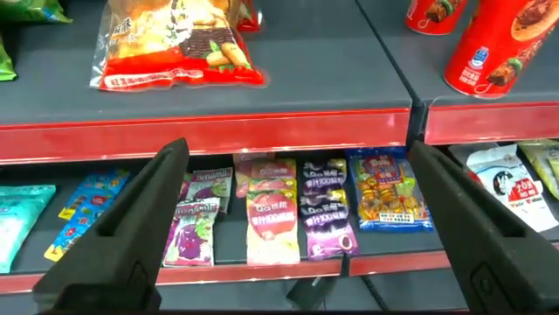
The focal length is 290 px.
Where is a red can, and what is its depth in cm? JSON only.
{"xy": [511, 26], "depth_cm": 24.2}
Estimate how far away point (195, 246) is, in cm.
59.9
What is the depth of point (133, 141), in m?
0.284
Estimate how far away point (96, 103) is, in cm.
28.8
